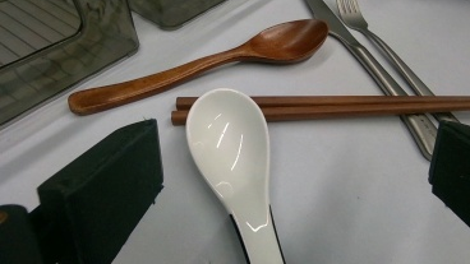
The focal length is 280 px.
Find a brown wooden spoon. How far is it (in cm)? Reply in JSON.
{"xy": [288, 42], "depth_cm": 21.1}
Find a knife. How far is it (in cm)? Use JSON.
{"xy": [422, 128], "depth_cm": 17.9}
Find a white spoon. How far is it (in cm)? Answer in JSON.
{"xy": [226, 124], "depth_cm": 15.1}
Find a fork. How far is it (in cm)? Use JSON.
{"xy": [354, 19], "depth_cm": 26.4}
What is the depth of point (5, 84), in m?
0.140
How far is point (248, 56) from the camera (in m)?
0.199
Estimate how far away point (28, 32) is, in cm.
13.8
